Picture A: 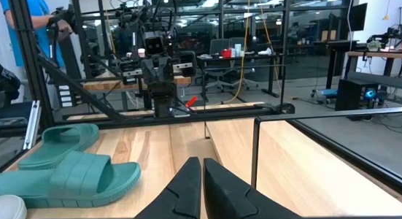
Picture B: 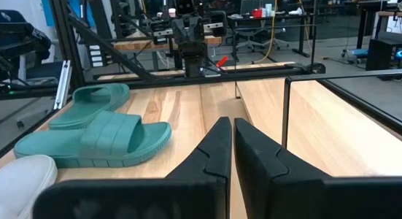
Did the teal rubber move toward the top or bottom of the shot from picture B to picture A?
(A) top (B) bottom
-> B
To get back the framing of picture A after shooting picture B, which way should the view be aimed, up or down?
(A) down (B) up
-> B
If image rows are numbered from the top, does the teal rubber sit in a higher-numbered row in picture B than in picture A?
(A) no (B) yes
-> A
